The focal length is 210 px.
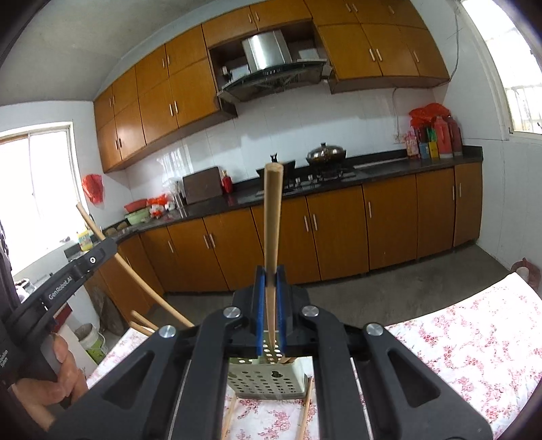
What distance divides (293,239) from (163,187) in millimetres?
1502

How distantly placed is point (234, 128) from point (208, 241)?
1064 millimetres

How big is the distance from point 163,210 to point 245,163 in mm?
1012

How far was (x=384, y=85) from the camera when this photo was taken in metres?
1.340

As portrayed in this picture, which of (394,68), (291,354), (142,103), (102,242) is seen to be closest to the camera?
(291,354)

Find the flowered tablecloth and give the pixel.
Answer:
[457,338]

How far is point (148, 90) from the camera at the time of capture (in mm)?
1412

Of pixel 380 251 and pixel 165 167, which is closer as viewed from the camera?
pixel 380 251

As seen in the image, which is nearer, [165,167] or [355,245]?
[355,245]

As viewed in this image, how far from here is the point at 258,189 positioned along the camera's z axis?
1.694 m

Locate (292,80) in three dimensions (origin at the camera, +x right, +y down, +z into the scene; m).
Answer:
(0.175, -1.121, 1.382)

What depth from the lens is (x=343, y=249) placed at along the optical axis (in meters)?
1.393

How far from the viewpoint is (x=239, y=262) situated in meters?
1.559

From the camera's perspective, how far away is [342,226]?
1339 mm

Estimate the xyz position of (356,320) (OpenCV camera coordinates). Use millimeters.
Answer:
(530, 609, 1090)

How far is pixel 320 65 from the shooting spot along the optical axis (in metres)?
1.141

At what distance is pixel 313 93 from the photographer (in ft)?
5.181

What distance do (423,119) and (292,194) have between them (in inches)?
54.31
